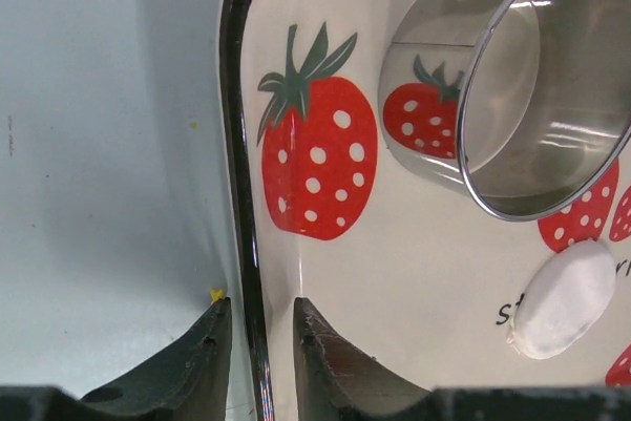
> Camera's-eye view: which sideways move, left or right, would carry the gripper clear of the round white dumpling wrapper?
left
> For 'the gripper does not have the cup on its ___ side' to be accurate in the camera view, which word goes in the blank, right or left?
left
> If I pad the canvas so the round white dumpling wrapper ends up centred, which side needs the extra padding, right or left?
right
